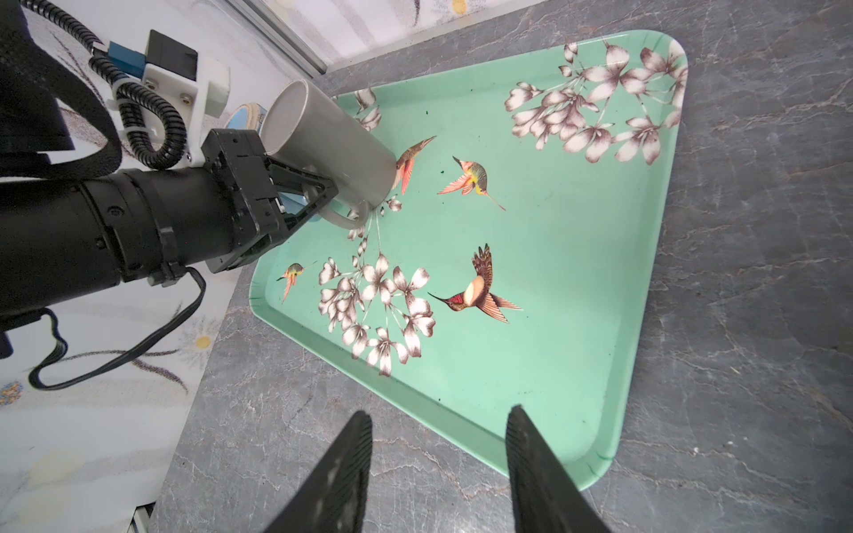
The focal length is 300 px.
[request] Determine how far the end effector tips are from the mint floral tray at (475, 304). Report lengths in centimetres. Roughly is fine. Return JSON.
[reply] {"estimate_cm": 16}
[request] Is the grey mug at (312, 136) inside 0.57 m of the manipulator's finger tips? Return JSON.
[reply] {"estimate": true}
